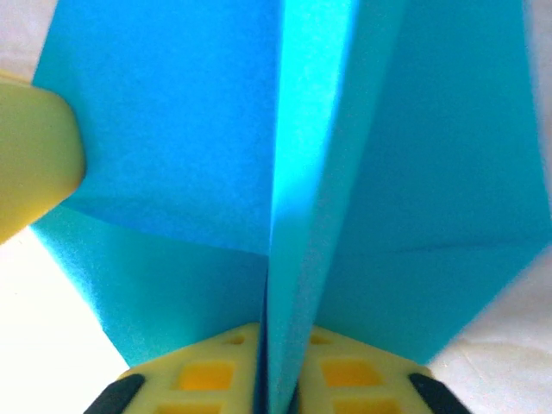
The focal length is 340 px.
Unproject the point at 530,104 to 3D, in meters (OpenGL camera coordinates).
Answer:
(0.049, 0.020, -0.065)

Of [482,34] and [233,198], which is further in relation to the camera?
[233,198]

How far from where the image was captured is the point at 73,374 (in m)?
0.123

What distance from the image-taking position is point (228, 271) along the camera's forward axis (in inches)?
3.38

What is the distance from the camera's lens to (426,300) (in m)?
0.079

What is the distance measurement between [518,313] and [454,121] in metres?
0.046

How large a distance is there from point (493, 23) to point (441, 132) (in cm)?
2.1

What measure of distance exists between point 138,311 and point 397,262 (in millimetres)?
71

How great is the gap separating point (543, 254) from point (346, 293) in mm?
42

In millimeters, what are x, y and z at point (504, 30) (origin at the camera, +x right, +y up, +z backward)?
(42, 33, -62)

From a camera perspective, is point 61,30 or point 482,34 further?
point 61,30

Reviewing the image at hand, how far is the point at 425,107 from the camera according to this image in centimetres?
6.7

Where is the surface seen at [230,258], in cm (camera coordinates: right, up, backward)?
(-1.1, -1.2, -8.5)

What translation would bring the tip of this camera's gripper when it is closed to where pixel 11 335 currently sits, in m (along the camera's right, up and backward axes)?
(-0.100, -0.012, -0.033)

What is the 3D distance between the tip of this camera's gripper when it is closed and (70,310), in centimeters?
7.4

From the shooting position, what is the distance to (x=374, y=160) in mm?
70

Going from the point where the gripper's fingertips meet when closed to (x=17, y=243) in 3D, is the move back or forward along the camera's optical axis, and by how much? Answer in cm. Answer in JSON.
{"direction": "forward", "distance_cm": 1.9}

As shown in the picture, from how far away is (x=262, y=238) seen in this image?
0.082 meters

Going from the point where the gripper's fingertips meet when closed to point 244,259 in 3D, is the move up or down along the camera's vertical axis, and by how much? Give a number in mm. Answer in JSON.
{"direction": "up", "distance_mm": 23}

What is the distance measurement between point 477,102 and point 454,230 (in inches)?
1.05

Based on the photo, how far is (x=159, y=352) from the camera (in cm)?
9.9

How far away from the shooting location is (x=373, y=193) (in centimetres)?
7.3

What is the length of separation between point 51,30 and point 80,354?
10.3cm

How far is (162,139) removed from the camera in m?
0.084
